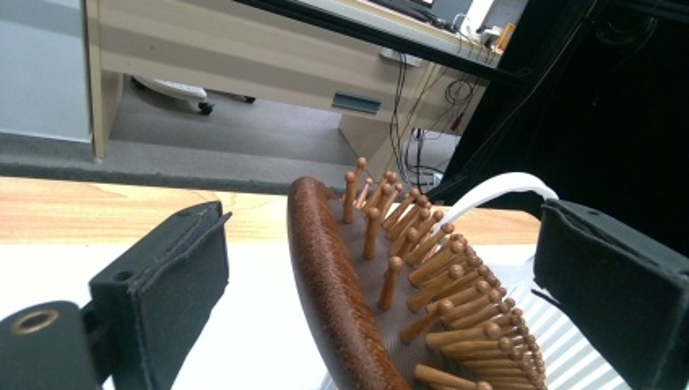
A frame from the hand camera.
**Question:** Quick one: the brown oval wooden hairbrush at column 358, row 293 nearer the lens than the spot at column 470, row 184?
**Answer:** Yes.

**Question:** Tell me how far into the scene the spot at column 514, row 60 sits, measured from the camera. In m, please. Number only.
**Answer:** 1.22

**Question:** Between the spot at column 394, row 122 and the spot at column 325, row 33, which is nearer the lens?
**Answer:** spot at column 325, row 33

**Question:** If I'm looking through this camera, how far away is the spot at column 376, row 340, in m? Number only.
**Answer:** 0.07

